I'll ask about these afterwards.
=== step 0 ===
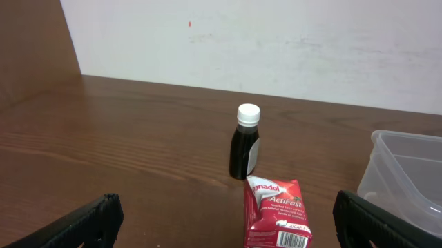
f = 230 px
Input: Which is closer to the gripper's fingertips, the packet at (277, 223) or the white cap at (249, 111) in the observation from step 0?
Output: The packet.
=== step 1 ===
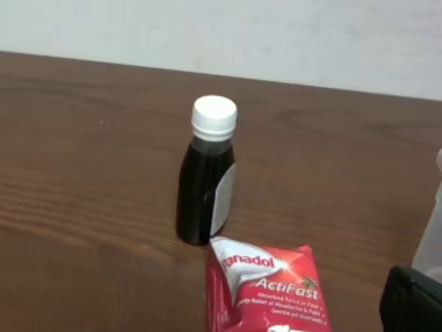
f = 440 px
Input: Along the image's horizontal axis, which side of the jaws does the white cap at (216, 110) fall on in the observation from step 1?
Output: Right.
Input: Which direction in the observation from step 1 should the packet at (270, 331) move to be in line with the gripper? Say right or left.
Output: Left.
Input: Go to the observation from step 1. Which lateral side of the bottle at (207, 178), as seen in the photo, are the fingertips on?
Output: Left.
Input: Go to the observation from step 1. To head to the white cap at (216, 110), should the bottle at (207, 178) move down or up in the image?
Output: Up.
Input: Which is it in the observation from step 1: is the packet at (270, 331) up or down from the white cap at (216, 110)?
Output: Down.
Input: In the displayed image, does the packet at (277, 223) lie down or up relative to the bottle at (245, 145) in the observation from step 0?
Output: Down.
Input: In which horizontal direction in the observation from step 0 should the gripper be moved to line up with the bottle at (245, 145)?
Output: Right.
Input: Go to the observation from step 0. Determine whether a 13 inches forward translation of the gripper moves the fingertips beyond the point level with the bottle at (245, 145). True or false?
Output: True.
